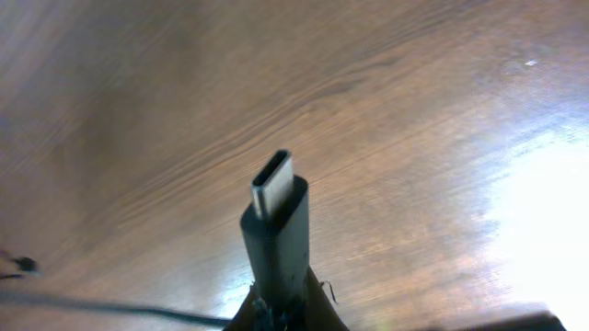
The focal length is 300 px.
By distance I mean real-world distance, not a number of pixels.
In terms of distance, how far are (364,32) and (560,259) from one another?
300mm

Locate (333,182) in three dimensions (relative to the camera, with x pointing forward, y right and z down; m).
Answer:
(0.349, 0.049, 0.021)

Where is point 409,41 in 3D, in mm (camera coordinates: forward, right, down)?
(286, 114, -119)

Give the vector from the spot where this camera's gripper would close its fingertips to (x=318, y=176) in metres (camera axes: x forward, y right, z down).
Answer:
(0.257, 0.032, -0.022)

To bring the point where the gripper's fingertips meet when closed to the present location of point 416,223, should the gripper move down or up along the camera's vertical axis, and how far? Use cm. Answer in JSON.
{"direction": "down", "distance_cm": 3.1}

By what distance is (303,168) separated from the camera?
35.6cm

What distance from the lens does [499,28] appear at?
26.2cm

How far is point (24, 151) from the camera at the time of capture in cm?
50.6

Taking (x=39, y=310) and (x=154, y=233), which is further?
(x=39, y=310)

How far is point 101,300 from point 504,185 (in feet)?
2.178

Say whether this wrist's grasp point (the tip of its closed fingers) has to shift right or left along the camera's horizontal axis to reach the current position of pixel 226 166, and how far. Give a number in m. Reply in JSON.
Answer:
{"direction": "left", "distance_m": 0.084}

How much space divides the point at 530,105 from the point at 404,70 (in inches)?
4.57

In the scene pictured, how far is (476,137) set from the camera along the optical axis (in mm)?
291

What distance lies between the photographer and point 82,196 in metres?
0.490

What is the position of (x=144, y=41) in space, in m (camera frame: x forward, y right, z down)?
(0.377, -0.188, -0.156)

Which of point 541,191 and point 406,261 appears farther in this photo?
point 406,261

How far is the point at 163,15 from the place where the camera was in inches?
14.13

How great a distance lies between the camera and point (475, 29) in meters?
0.268

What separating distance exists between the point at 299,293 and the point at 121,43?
433 mm

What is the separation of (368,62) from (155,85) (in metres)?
0.271

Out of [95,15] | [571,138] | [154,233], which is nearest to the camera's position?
[571,138]

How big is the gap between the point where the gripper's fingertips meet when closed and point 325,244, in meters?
0.289

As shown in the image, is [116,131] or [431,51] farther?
[116,131]

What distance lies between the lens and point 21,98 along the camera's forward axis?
474mm

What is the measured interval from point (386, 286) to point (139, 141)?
15.11 inches

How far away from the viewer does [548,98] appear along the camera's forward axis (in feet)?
0.869

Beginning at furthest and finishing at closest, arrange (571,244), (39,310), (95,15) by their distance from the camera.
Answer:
(39,310), (95,15), (571,244)
